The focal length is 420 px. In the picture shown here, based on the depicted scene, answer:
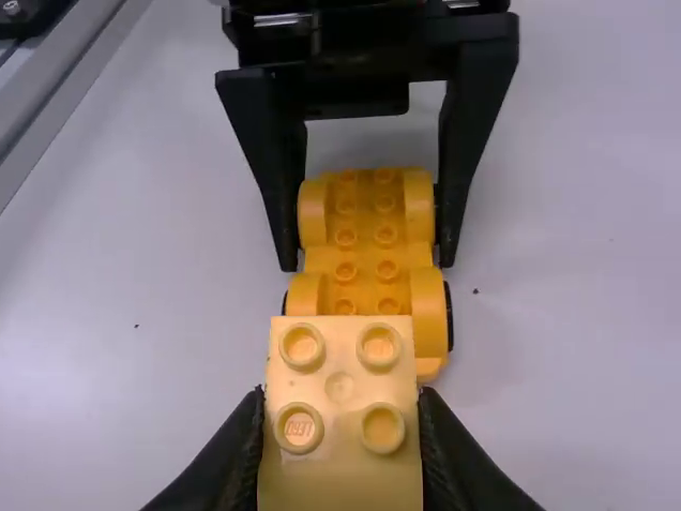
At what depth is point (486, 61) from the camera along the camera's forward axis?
0.137 m

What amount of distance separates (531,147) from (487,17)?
95 millimetres

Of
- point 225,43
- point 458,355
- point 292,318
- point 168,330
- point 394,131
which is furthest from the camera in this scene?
point 225,43

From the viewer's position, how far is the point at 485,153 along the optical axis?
0.215 m

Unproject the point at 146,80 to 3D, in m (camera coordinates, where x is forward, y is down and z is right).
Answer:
(0.299, -0.125, -0.139)

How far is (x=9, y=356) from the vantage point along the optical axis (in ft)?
0.622

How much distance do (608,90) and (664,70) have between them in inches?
1.35

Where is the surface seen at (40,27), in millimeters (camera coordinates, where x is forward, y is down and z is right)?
(280, -152, -200)

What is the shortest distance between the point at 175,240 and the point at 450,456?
0.184m

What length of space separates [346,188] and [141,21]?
0.288 metres

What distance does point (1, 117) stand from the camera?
0.254 meters

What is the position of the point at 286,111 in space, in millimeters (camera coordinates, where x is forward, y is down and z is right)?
(165, -56, -21)

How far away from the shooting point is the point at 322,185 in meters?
0.177

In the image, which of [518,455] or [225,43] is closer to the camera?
[518,455]

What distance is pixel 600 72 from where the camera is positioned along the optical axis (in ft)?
0.776

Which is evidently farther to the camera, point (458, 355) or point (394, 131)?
point (394, 131)

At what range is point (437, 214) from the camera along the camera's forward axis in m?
0.169

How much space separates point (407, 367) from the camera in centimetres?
9.0

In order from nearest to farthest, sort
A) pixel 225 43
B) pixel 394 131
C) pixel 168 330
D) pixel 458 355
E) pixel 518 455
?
pixel 518 455
pixel 458 355
pixel 168 330
pixel 394 131
pixel 225 43

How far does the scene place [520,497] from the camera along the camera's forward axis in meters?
0.054

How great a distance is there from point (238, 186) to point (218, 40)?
0.516 feet

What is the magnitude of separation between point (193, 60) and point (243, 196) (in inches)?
5.84

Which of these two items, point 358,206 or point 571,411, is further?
point 358,206
